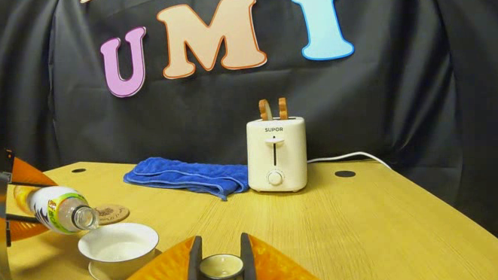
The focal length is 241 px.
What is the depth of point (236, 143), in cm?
86.5
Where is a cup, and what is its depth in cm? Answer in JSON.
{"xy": [118, 247], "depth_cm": 21.9}
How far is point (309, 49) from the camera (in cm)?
71.1
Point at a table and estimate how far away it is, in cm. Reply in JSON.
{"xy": [379, 233], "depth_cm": 26.3}
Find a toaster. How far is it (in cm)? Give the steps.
Location: (275, 155)
Endpoints: (248, 146), (306, 143)
Apparent size = √((306 − 248)² + (146 − 143)²) = 58 px
Actual size ≈ 12.5 cm
Depth = focal length × actual size / apparent size = 241 × 12.5 / 58 = 51.9 cm
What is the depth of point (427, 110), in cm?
53.5
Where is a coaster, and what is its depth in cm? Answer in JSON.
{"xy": [112, 213], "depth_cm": 41.4}
